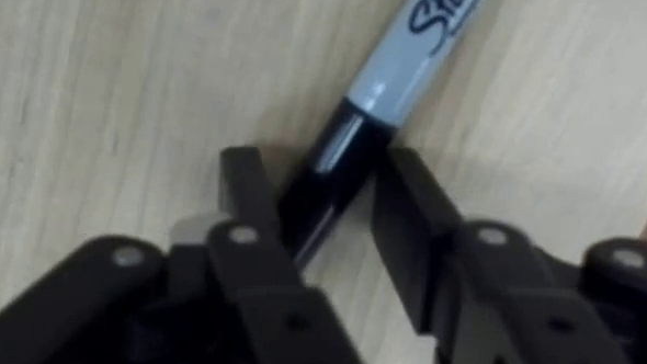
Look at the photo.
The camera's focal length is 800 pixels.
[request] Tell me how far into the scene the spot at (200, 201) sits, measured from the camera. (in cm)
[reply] 17.8cm.
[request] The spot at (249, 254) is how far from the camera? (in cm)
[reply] 12.2cm.
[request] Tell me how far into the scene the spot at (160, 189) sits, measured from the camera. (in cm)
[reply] 17.6cm.
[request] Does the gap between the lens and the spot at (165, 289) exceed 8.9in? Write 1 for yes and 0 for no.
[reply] 0
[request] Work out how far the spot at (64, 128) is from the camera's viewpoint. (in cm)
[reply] 16.8cm.
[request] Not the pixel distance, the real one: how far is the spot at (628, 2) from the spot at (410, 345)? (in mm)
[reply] 88mm.
